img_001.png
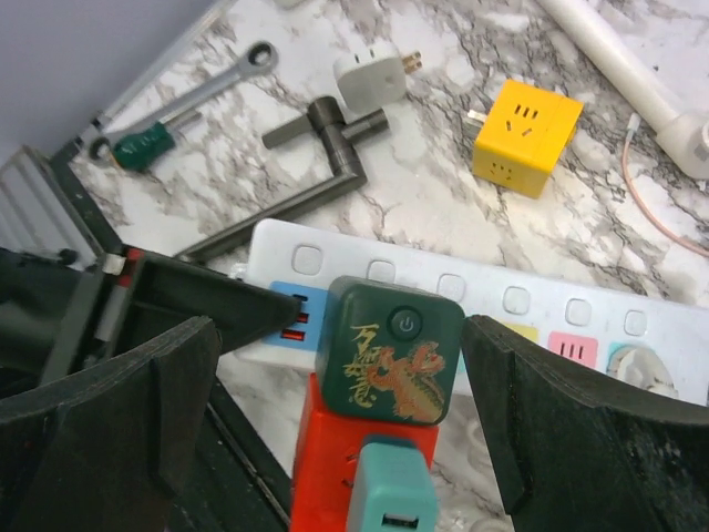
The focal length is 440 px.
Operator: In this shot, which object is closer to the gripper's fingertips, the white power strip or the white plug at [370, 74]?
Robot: white power strip
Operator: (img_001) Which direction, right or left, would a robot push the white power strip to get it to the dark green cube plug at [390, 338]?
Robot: left
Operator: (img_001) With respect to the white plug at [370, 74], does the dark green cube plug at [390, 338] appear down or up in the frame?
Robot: down
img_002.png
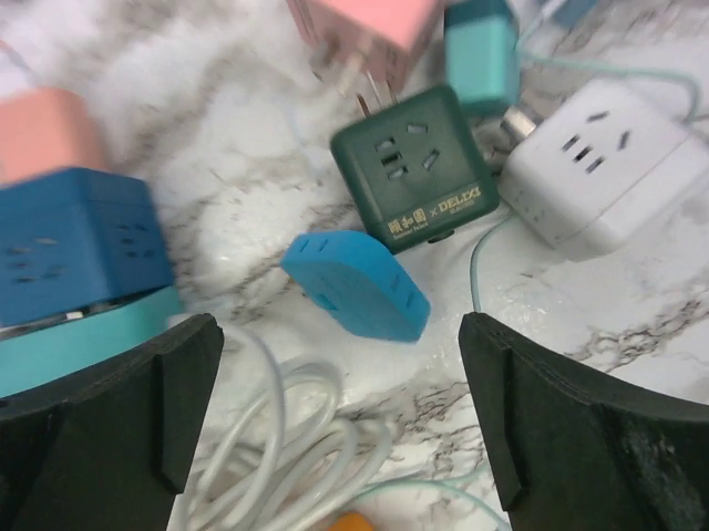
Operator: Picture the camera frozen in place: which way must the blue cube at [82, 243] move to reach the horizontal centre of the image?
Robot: right
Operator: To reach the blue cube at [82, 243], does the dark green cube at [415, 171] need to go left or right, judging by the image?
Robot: left
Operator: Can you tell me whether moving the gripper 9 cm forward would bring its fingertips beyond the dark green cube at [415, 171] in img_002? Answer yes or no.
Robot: yes
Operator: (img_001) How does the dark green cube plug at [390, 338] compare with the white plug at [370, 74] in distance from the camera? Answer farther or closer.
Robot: closer
